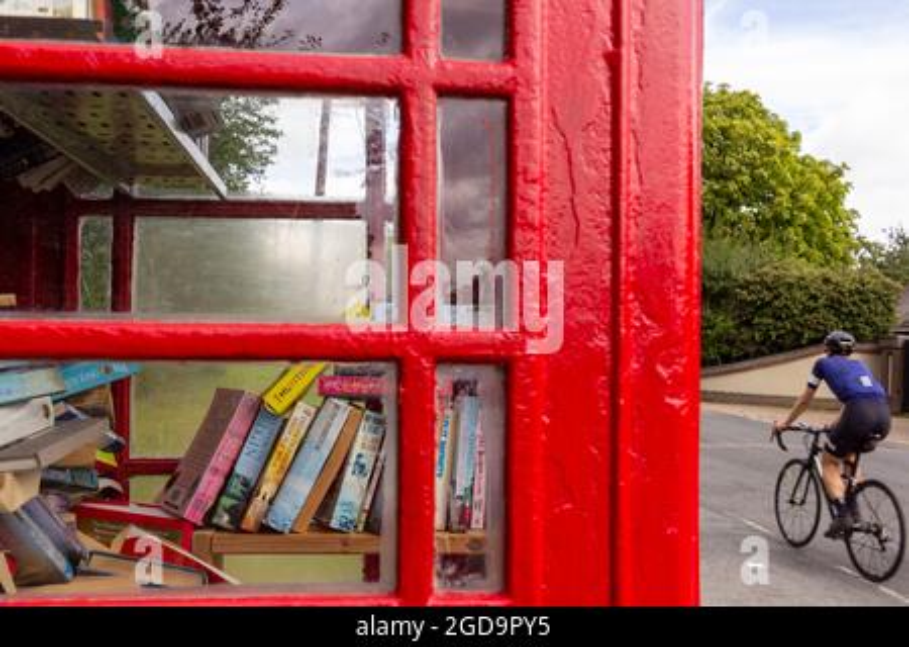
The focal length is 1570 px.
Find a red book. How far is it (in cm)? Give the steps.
Pixel: (211, 455)
Endpoints: (178, 516), (243, 391)
Size in the image = √((243 − 178)² + (516 − 391)²) = 141 px
Real size ≈ 19.3 cm
Distance = focal length × real size / size in the image = 1570 × 19.3 / 141 = 214.9 cm
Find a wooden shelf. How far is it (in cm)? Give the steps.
Pixel: (318, 542)
Endpoints: (192, 544), (485, 542)
Size in the image = √((485 − 192)² + (544 − 542)²) = 293 px
Real size ≈ 37.2 cm
Distance = focal length × real size / size in the image = 1570 × 37.2 / 293 = 199.3 cm
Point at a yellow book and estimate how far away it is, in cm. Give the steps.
Pixel: (279, 466)
Endpoints: (245, 530), (308, 403)
Size in the image = √((308 − 245)² + (530 − 403)²) = 142 px
Real size ≈ 18.6 cm
Distance = focal length × real size / size in the image = 1570 × 18.6 / 142 = 205.6 cm
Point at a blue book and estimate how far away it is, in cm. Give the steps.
Pixel: (465, 464)
Endpoints: (459, 530), (469, 395)
Size in the image = √((469 − 459)² + (530 − 395)²) = 135 px
Real size ≈ 15.2 cm
Distance = focal length × real size / size in the image = 1570 × 15.2 / 135 = 176.8 cm
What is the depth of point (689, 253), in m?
1.782
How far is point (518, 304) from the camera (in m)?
1.710
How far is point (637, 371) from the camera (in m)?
1.761
